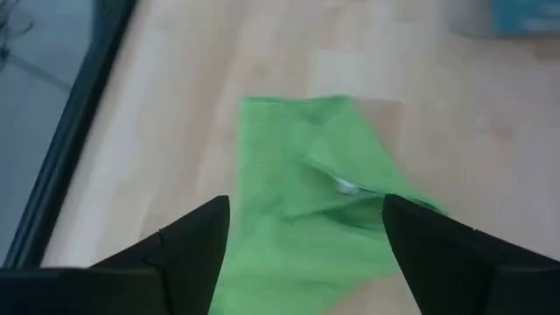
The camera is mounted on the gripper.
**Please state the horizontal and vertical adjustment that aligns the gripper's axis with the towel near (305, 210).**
Move the gripper 1.0 centimetres to the right and 7.2 centimetres down.

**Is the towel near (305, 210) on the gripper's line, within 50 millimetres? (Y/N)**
N

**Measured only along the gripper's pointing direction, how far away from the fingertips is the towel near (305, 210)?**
12.4 centimetres or so.

